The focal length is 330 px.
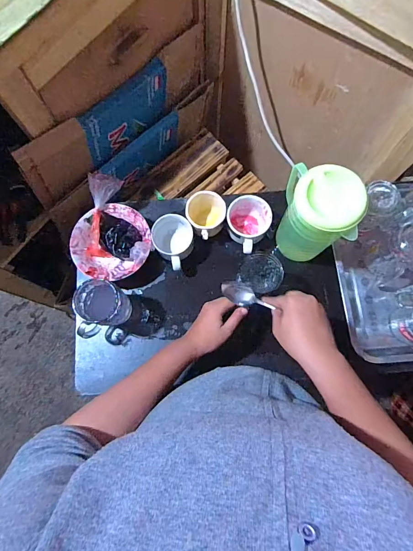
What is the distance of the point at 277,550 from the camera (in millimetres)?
198

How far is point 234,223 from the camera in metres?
0.708

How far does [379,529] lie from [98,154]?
73.5cm

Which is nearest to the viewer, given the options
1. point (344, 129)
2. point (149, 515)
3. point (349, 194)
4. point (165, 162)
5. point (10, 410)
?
point (149, 515)

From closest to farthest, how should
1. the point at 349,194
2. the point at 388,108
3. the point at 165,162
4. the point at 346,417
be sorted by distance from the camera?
the point at 346,417 < the point at 349,194 < the point at 388,108 < the point at 165,162

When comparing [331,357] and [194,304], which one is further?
[194,304]

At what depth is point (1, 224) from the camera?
0.726 metres

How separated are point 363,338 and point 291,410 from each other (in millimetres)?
365

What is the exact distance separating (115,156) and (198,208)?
231 millimetres

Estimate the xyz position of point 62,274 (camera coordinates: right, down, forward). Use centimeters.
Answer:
(-39.1, -0.3, 89.6)

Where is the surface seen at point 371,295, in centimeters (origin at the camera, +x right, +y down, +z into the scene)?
(33.5, 4.0, 67.0)

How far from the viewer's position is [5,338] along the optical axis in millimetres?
1444

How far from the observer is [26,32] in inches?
18.91

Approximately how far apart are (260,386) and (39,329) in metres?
1.286

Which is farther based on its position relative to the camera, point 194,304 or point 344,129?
point 344,129

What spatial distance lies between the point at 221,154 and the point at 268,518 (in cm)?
82.2

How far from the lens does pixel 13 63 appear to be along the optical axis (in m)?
0.488

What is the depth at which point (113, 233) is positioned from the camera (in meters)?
0.674

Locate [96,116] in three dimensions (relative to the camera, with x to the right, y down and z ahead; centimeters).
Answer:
(-22.0, -31.8, 66.0)

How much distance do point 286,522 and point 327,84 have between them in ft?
2.669

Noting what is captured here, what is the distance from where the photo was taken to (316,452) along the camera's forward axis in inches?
10.56

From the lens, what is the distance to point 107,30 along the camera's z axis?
0.575 m
